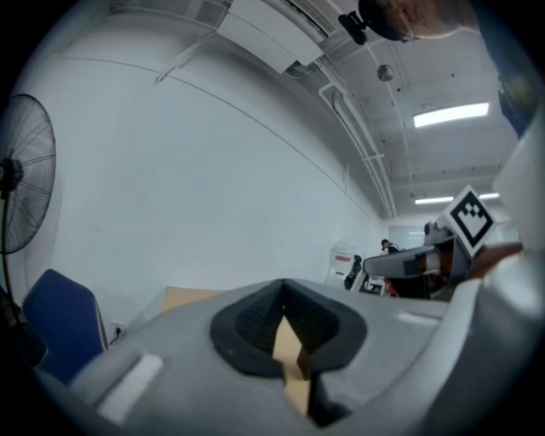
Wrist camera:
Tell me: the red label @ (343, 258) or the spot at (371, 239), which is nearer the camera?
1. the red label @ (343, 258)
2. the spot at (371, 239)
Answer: 1
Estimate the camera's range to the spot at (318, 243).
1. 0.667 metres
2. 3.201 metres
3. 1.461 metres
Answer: 3
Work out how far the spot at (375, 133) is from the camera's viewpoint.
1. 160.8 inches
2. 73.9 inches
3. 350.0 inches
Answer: 2
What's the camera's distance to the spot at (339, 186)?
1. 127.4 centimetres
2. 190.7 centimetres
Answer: 2
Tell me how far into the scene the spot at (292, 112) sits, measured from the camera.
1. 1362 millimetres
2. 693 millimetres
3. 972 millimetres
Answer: 1
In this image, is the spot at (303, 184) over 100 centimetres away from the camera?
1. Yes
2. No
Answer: 1
